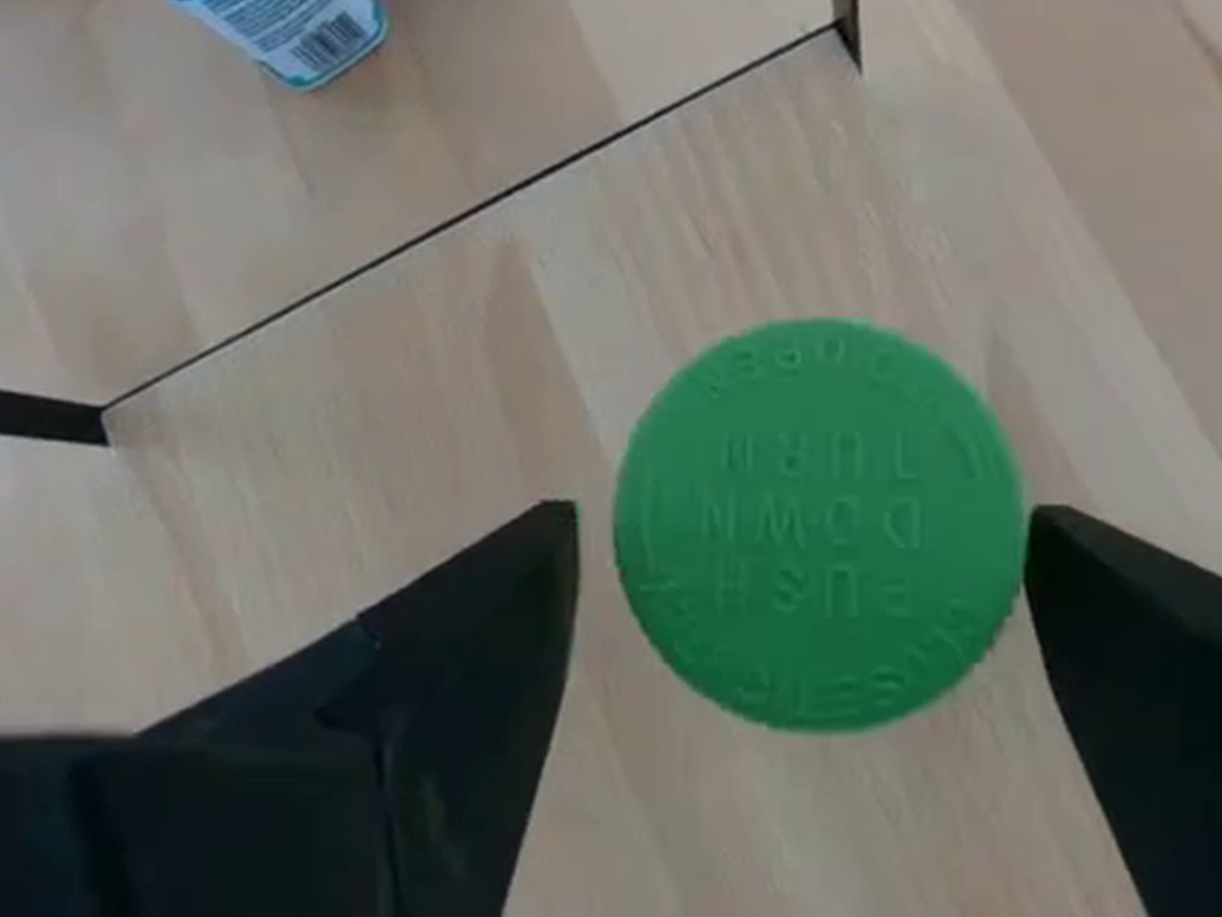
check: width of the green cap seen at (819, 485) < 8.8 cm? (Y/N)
Y

